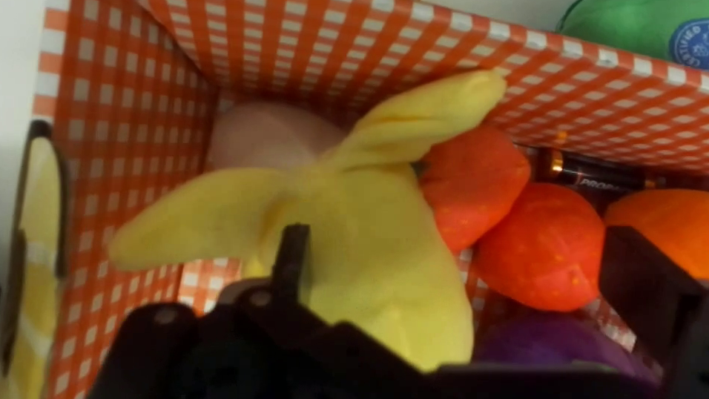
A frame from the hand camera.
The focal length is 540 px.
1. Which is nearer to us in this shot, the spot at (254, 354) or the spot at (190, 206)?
The nearer one is the spot at (254, 354).
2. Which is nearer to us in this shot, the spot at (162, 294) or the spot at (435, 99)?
The nearer one is the spot at (435, 99).
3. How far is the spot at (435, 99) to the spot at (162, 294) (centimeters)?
Roughly 13.4 centimeters in a straight line.
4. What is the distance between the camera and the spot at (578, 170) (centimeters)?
Close to 23.5 centimeters.
